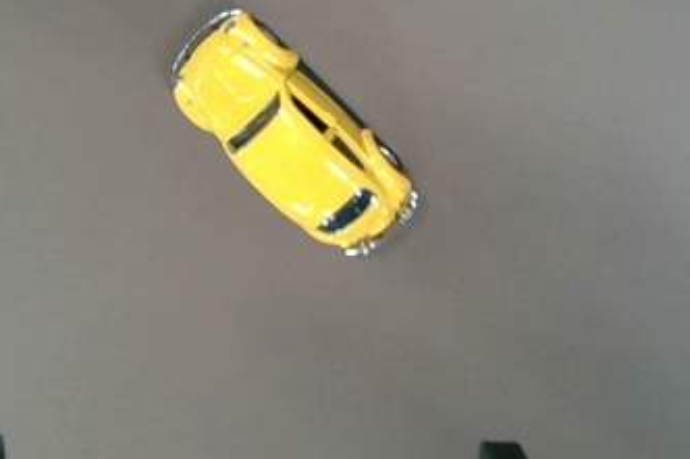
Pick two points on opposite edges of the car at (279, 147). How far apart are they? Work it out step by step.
Real size ≈ 5.1 cm
Edges: (247, 179), (335, 93)
Apparent size = √((335 - 247)² + (179 - 93)²) = 123 px
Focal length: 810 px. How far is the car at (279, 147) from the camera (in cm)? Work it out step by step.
Distance from the camera = focal length × real size / apparent size = 810 × 5.1 / 123 = 33.6 cm
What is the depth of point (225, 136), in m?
0.31
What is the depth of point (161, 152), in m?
0.35
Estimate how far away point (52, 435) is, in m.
0.41
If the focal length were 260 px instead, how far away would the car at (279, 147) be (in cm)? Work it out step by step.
Distance from the camera = focal length × real size / apparent size = 260 × 5.1 / 123 = 10.8 cm
